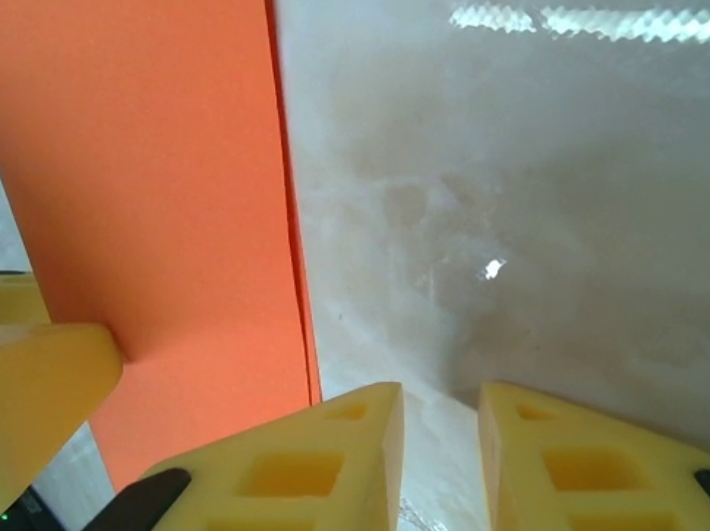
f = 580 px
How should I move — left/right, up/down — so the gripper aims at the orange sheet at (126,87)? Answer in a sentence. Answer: The horizontal and vertical correction to target the orange sheet is 60 millimetres to the left and 43 millimetres up.
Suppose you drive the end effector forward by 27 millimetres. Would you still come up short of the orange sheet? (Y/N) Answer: Y
